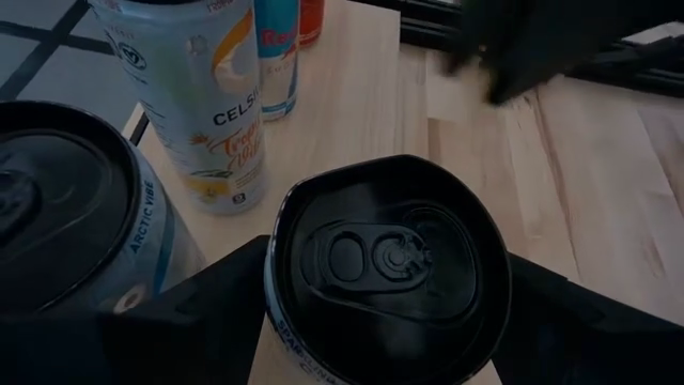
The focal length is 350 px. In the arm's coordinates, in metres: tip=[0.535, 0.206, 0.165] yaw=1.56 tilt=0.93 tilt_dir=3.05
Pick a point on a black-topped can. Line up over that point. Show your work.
Black-topped can: pixel (387, 262)
Where the gripper would land: (376, 256)
Error right in the picture ≈ -0.002 m
Error up in the picture ≈ -0.011 m
Picture right, in the arm's axes = (cos(yaw), sin(yaw)) = (cos(1.56), sin(1.56)) = (0.011, 1.000)
Picture up, in the arm's axes = (-sin(yaw), cos(yaw)) = (-1.000, 0.011)
Move = error right × picture right + error up × picture up = -0.002 × (0.011, 1.000) + (-0.011) × (-1.000, 0.011) = (0.011, -0.002) m
New position = tip + move = (0.535, 0.206) + (0.011, -0.002) = (0.546, 0.204) m
Length of the move = √(0.011² + (-0.002)²) = 0.011 m
Lined up already (within 0.02 m)? 0.011 < 0.02, so yes
